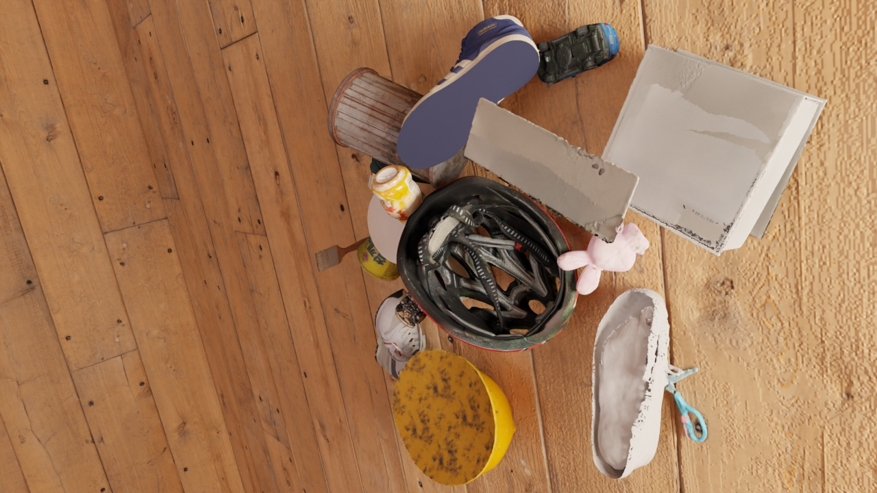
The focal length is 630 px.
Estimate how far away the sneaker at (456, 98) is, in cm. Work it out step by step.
Edges: (526, 29), (399, 158)
True span parallel to the image plane ≈ 24.4 cm
Span in pixels = √((526 - 399)² + (158 - 29)²) = 181 px
Distance = focal length · true span / span in pixels = 630 · 24.4 / 181 = 84.9 cm
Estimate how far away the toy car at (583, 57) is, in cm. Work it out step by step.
Edges: (537, 72), (619, 39)
True span parallel to the image plane ≈ 10.7 cm
Span in pixels = √((619 - 537)² + (72 - 39)²) = 88 px
Distance = focal length · true span / span in pixels = 630 · 10.7 / 88 = 76.6 cm
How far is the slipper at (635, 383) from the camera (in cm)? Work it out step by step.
Edges: (632, 289), (625, 477)
True span parallel to the image plane ≈ 24.1 cm
Span in pixels = √((632 - 625)² + (477 - 289)²) = 188 px
Distance = focal length · true span / span in pixels = 630 · 24.1 / 188 = 80.8 cm
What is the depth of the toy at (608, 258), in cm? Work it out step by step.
Edges: (562, 269), (636, 225)
True span parallel to the image plane ≈ 11.0 cm
Span in pixels = √((636 - 562)² + (269 - 225)²) = 86 px
Distance = focal length · true span / span in pixels = 630 · 11.0 / 86 = 80.6 cm
